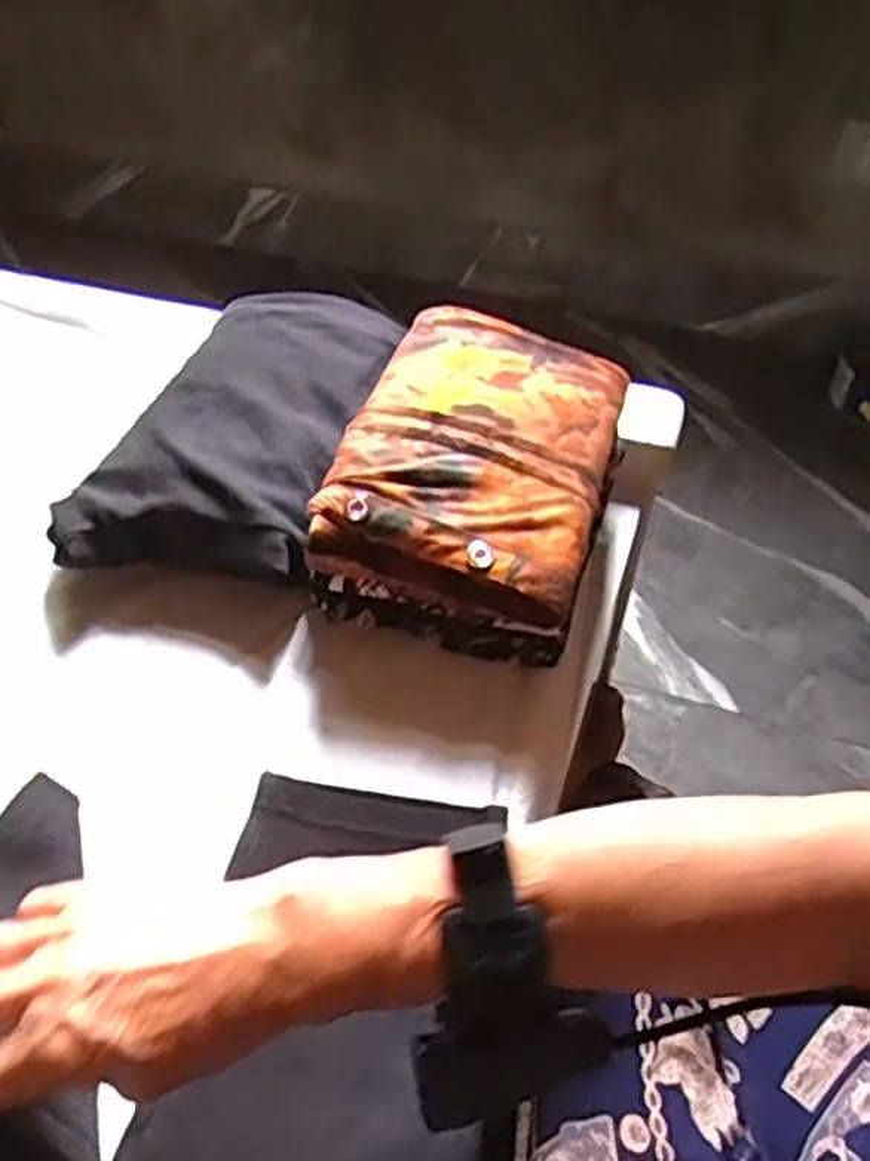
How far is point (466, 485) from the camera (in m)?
0.570
